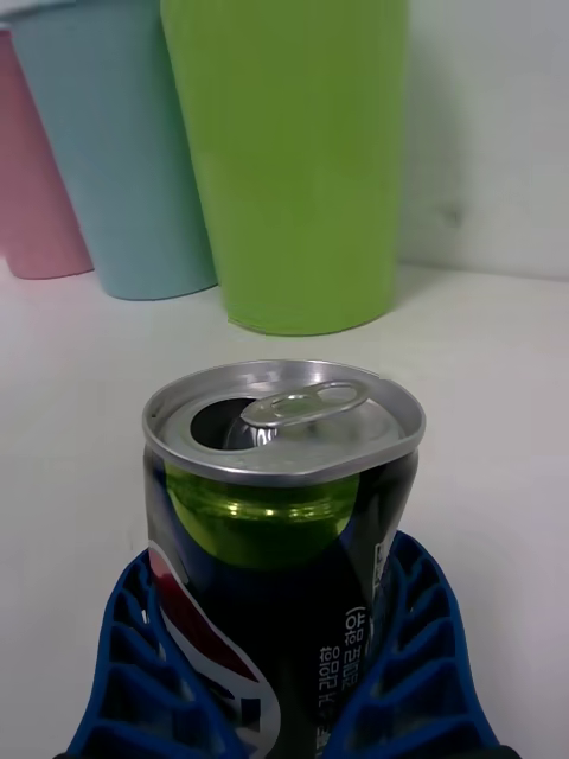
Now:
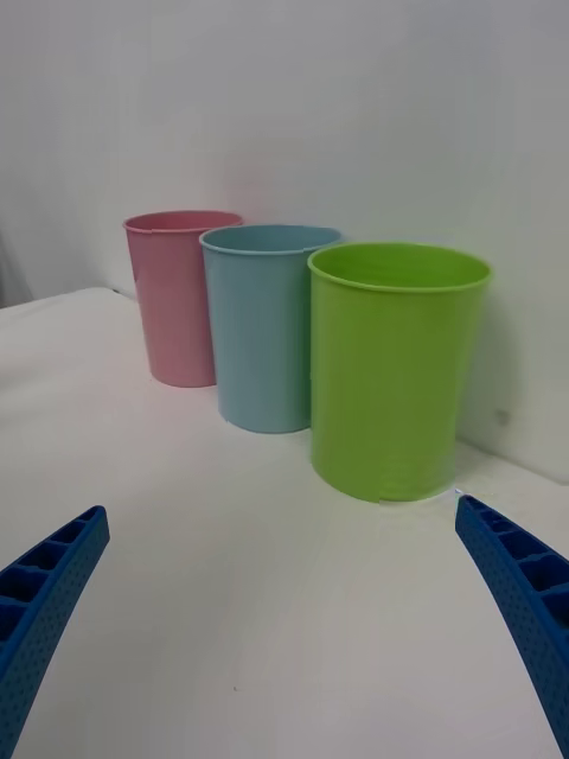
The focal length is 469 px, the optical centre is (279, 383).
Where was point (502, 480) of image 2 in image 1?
[465, 288]
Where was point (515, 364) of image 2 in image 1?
[459, 132]
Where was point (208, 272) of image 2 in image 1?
[27, 67]
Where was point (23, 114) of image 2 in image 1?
out of view
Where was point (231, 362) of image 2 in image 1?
[95, 204]
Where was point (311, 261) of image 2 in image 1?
out of view
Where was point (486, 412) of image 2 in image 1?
[432, 213]
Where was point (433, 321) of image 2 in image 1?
[342, 10]
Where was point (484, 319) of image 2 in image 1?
[412, 78]
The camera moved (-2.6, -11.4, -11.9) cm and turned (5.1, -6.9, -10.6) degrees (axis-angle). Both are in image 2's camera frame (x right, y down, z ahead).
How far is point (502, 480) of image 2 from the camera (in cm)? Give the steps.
In image 1: (465, 288)
Lens distortion: small
With the camera's turn undone = (465, 288) rotated by (-5.1, 6.9, 10.6) degrees = (543, 369)
Shift in y = 369 − 480 = -111 px
Pixels from centre = 369 − 383 = -14 px
Depth = (focal length × move down − pixels from centre × move ahead) ÷ shift = (469 × (-11.4) − (-14) × (-11.9)) ÷ (-111) = (-5346.6 − 166.6) ÷ (-111) = -5513.2 ÷ (-111) = 49.7 cm
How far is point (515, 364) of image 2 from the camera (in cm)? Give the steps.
In image 1: (459, 132)
Lens distortion: small
With the camera's turn undone = (459, 132) rotated by (-5.1, 6.9, 10.6) degrees = (559, 213)
Shift in y = 213 − 364 = -151 px
Pixels from centre = 213 − 383 = -170 px
Depth = (focal length × move down − pixels from centre × move ahead) ÷ shift = (469 × (-11.4) − (-170) × (-11.9)) ÷ (-151) = (-5346.6 − 2023) ÷ (-151) = -7369.6 ÷ (-151) = 48.8 cm
